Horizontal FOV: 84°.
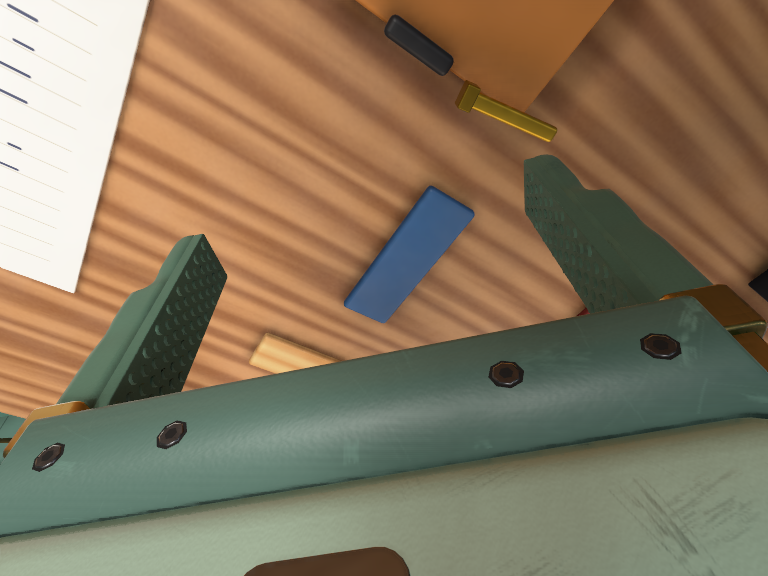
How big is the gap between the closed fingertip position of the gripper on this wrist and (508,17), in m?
0.129

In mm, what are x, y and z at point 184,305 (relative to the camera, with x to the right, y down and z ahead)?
(-60, 5, 129)

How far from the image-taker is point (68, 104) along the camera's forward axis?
24.5 centimetres

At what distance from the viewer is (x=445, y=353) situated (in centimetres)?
6.5

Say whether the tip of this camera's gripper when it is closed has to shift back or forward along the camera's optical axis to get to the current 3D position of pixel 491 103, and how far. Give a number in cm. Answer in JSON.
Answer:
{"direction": "forward", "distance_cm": 5.5}

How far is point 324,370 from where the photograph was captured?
0.223 feet

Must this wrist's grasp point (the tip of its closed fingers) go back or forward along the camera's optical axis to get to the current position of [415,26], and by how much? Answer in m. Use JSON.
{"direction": "forward", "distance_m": 0.048}

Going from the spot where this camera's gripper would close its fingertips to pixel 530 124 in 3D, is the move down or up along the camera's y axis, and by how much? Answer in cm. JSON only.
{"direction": "up", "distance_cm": 5.8}

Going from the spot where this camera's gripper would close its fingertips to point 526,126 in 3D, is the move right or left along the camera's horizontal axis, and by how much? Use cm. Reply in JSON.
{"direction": "right", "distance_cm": 7.8}

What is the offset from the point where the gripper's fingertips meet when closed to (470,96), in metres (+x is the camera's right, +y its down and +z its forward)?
(0.048, -0.067, 0.052)

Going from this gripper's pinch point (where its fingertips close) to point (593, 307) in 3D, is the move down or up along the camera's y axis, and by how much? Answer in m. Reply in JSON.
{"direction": "down", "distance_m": 0.028}

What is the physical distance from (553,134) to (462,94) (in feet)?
0.171

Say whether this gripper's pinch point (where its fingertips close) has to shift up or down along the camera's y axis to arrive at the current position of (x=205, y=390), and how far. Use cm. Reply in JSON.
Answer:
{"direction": "down", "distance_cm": 4.0}

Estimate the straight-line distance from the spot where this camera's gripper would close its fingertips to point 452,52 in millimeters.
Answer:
113

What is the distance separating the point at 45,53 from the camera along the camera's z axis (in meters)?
0.229

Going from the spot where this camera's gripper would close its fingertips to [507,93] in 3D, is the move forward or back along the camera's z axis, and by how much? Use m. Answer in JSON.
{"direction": "forward", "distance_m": 0.068}

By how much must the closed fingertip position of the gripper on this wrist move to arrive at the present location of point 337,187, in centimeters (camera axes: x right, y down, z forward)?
(-2.4, -4.4, 13.6)

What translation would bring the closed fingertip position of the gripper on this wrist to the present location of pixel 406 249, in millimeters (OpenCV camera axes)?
(23, -5, 160)
